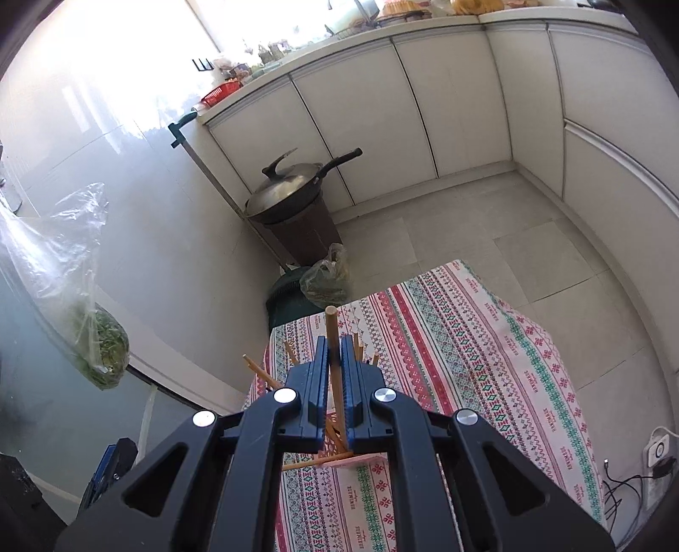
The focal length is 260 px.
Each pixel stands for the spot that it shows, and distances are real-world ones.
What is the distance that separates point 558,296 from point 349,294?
71.6cm

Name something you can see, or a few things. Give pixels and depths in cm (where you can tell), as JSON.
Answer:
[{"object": "holder", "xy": [360, 459], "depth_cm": 25.2}, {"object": "socket strip", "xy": [657, 450]}]

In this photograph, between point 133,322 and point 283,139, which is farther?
point 283,139

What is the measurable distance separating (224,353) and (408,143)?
1.039m

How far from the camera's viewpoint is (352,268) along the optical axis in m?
1.047

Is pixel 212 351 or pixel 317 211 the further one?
pixel 317 211

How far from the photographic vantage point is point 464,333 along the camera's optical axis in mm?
397

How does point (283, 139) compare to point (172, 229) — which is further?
point (283, 139)

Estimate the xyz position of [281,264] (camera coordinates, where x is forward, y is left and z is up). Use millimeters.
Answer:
(976, 201, 59)

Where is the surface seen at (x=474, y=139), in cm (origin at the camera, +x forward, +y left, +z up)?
(90.3, -60.7, 61.3)

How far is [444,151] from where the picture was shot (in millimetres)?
964

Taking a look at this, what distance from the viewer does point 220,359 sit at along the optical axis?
2.259 feet

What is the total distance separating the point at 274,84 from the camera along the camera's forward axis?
768 millimetres

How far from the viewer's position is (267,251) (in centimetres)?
112.6

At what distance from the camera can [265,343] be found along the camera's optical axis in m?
0.930

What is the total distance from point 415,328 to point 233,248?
2.359 feet

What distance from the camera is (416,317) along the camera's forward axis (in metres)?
0.460

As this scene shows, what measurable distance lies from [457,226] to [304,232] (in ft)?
1.976
